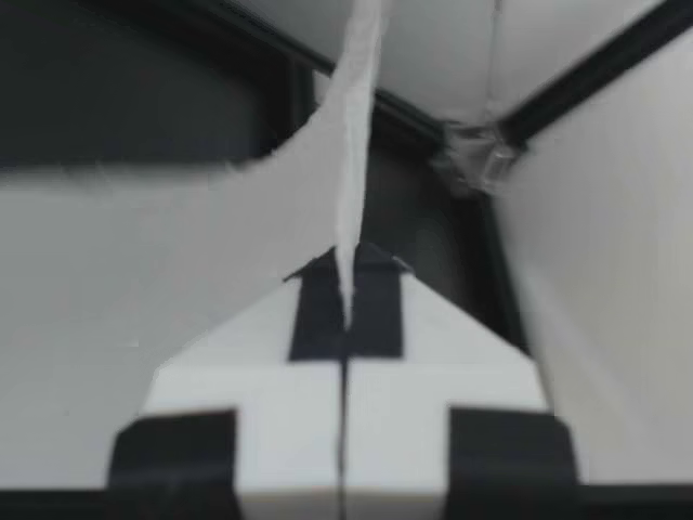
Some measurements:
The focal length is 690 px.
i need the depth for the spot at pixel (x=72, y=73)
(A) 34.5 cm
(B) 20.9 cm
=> (A) 34.5 cm
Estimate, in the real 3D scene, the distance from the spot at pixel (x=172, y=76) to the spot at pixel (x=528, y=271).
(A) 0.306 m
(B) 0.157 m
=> (A) 0.306 m
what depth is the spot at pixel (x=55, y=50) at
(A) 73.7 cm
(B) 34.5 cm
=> (B) 34.5 cm
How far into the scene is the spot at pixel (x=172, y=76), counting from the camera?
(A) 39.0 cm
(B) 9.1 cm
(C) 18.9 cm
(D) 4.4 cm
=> (A) 39.0 cm
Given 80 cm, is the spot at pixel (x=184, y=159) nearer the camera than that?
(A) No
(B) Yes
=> (B) Yes
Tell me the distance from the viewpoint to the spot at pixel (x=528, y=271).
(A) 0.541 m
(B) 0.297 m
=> (A) 0.541 m
